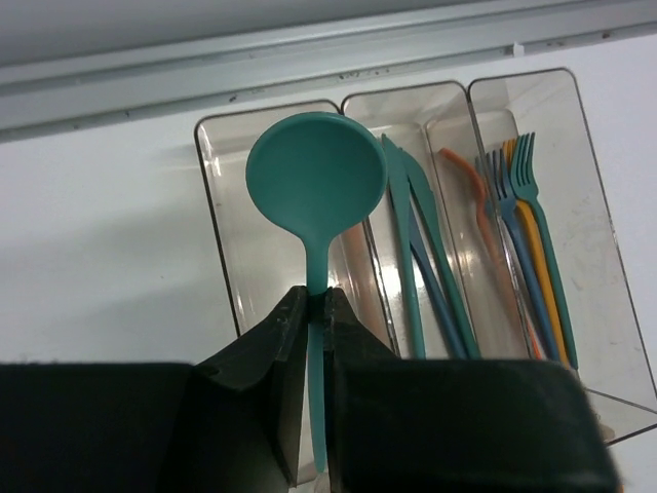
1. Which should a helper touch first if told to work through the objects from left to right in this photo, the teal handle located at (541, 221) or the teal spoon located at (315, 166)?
the teal spoon
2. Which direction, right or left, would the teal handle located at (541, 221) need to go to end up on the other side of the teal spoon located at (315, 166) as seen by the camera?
left
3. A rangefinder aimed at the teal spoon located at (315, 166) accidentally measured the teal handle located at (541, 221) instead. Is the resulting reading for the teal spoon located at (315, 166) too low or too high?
too high
